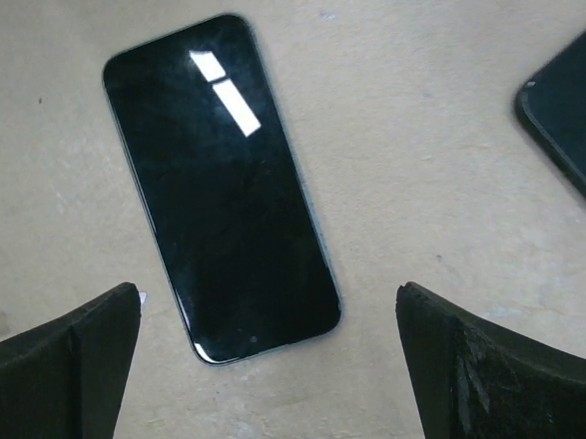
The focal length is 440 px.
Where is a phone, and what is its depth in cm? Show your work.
Position in the image: (207, 149)
Edge pixels: (169, 35), (274, 347)
Span in the image = sqrt((274 - 169)**2 + (347 - 35)**2) = 329 px
Physical span ~ 14.5 cm
Distance from the camera = focal length * physical span / span in the image = 440 * 14.5 / 329 = 19.4 cm
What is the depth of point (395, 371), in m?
0.20
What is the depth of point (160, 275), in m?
0.20
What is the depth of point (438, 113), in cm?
18.6
